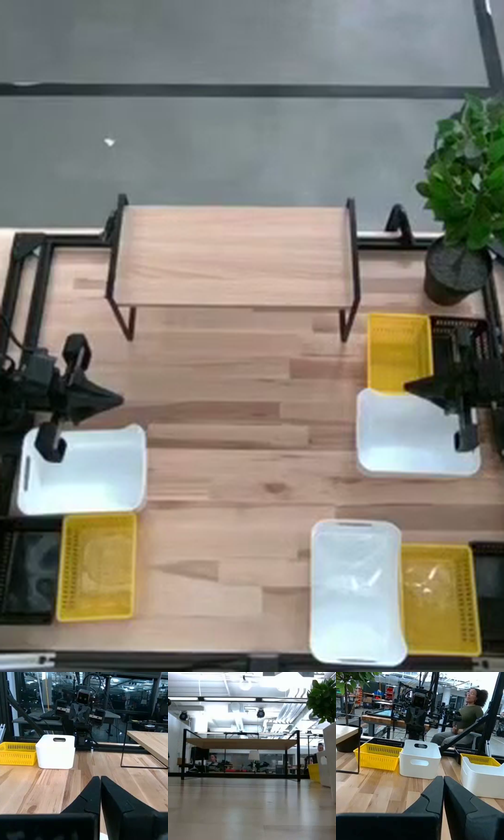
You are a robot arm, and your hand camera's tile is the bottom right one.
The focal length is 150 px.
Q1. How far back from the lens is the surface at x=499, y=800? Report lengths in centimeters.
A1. About 45.2 cm.

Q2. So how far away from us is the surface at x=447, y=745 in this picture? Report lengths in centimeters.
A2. Depth: 77.0 cm.

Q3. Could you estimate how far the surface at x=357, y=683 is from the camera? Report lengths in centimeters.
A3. The surface at x=357, y=683 sits about 55.8 cm away.

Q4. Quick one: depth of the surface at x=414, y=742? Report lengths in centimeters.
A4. Roughly 66.8 cm.

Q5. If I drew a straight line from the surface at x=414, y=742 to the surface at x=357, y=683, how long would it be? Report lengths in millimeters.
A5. They're about 303 mm apart.

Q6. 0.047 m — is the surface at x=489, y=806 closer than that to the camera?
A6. No

